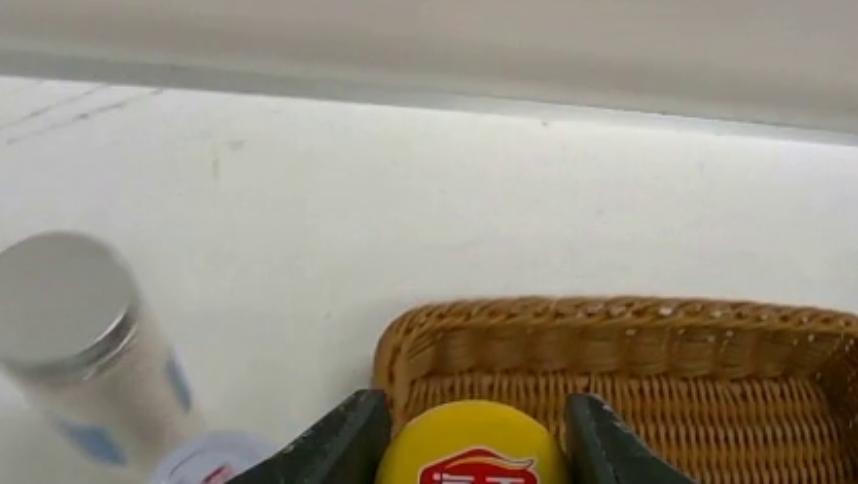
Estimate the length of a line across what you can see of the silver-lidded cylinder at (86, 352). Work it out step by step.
Physical size ≈ 5.7 cm
Endpoints: (28, 397), (146, 308)
Size in pixels = √((146 − 28)² + (397 − 308)²) = 148 px
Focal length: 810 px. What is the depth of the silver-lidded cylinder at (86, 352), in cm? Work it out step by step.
Depth = focal length × physical size / size in pixels = 810 × 5.7 / 148 = 31.2 cm
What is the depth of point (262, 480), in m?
0.10
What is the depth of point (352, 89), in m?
0.57
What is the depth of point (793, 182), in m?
0.58
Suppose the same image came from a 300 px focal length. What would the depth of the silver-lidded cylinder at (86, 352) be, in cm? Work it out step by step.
Depth = focal length × physical size / size in pixels = 300 × 5.7 / 148 = 11.6 cm
